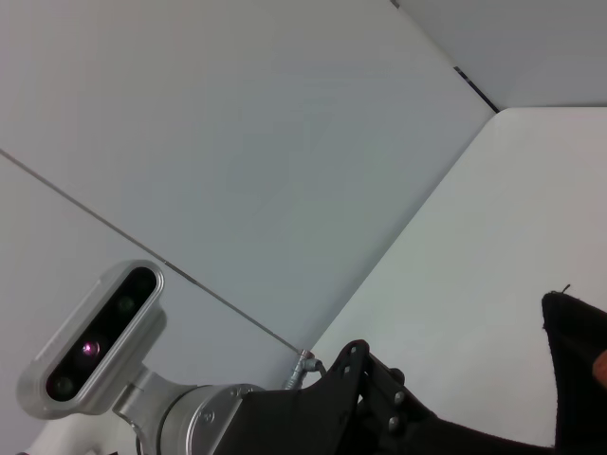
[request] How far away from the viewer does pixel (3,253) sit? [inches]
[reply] 23.5
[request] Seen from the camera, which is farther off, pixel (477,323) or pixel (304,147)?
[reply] pixel (304,147)
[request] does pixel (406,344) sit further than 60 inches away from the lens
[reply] nope
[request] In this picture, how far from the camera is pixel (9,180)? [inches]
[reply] 23.0
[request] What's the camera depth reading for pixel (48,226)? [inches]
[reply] 23.8
